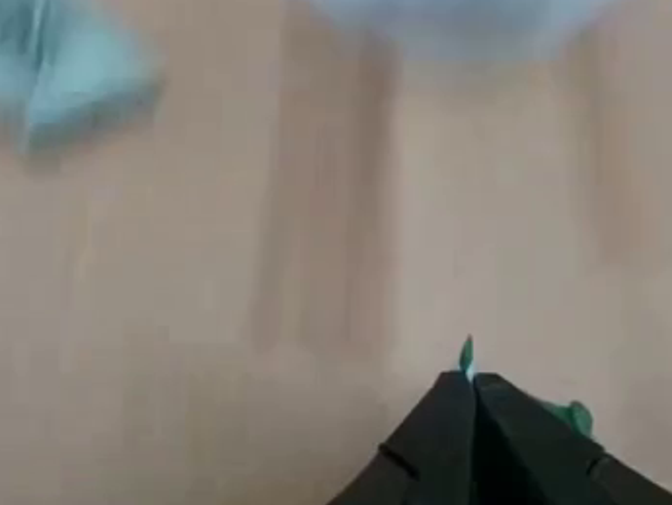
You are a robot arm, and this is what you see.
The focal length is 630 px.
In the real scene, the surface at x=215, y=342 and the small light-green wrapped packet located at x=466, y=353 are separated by 4.9 cm, point to point.
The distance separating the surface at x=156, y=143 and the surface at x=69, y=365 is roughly 5.0 cm.
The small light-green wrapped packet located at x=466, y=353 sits 12.2 cm from the camera.
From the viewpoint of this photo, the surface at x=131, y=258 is 13.0 cm away.
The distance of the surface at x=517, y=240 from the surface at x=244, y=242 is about 5.8 cm.
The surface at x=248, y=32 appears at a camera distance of 15.6 cm.
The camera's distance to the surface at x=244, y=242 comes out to 13.2 cm.
